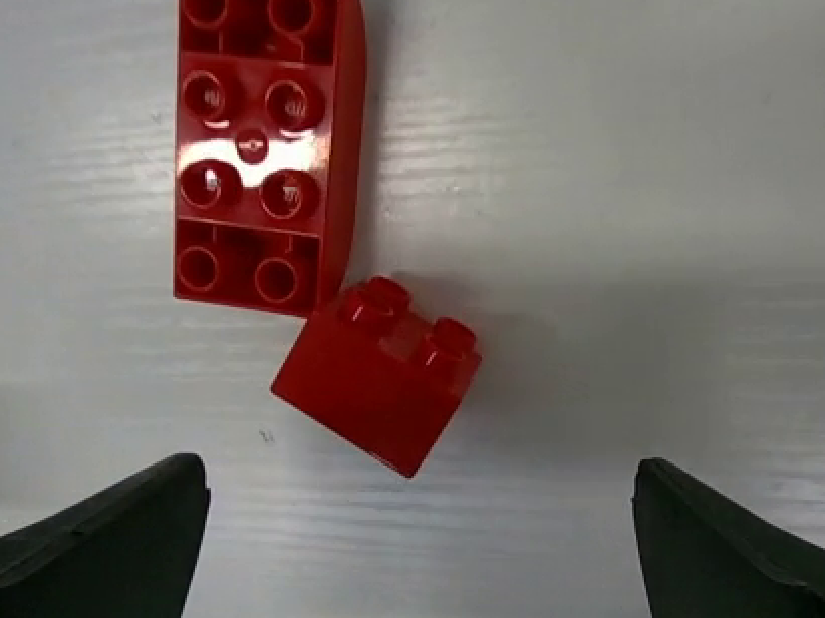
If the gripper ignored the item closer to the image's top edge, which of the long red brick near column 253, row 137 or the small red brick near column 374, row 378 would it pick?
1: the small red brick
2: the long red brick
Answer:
1
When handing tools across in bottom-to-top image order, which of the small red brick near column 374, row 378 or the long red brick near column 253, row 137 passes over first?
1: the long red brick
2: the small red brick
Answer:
2
